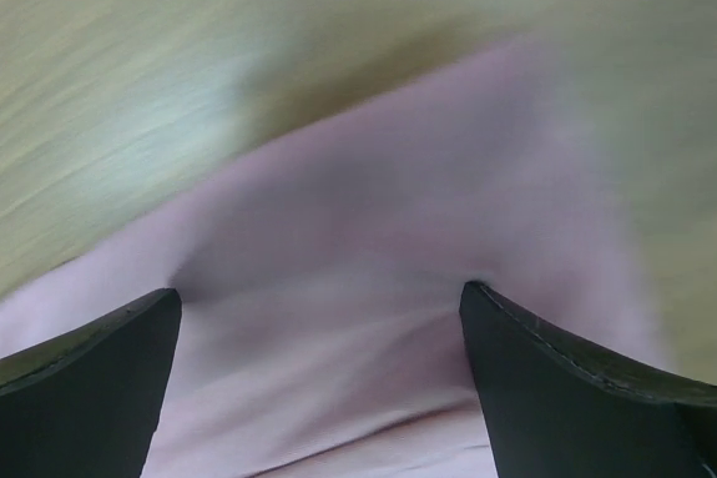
Operator: What's the depth to the cloth at (322, 411)? (in cm)
Robot: 17.6 cm
